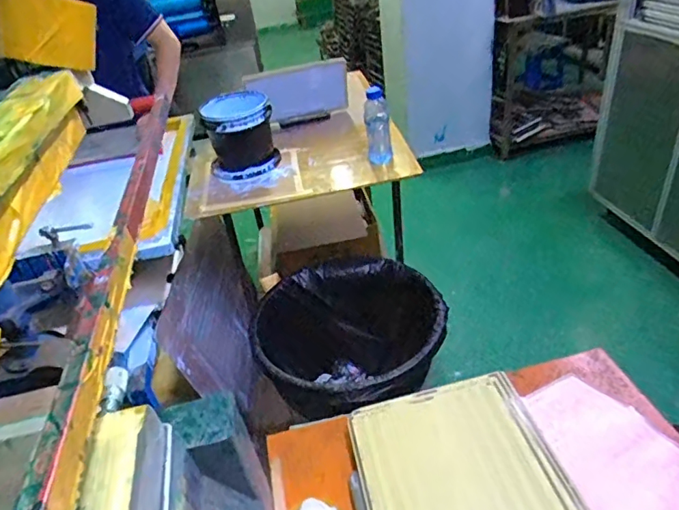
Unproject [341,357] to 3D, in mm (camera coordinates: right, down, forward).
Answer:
(8, 331, 1632)

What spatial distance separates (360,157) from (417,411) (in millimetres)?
822

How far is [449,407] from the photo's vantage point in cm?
95.8

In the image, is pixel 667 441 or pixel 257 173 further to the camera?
pixel 257 173

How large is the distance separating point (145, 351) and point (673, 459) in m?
1.155

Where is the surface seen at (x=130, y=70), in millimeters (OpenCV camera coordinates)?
(-804, -707, 1945)

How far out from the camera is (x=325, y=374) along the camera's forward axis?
162.3cm

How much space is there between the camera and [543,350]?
6.845 feet

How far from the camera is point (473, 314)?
213.1 cm

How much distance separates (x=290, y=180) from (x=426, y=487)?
3.057 ft

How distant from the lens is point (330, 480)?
0.905 meters

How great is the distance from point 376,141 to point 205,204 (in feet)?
1.730

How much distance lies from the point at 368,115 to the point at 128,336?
0.875m

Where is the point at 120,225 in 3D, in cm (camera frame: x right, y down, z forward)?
(-15.2, -2.1, 35.3)

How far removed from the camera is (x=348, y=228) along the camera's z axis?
6.930 ft

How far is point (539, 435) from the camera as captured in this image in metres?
0.901

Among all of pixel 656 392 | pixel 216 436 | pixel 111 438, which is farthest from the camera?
pixel 656 392

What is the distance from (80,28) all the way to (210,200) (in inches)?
40.00

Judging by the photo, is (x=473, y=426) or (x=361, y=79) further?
(x=361, y=79)

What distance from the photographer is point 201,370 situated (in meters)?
1.559

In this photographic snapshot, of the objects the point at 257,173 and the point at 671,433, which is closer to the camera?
the point at 671,433

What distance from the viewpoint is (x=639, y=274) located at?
194.5cm

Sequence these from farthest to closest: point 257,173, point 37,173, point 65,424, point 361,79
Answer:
point 361,79 → point 257,173 → point 37,173 → point 65,424
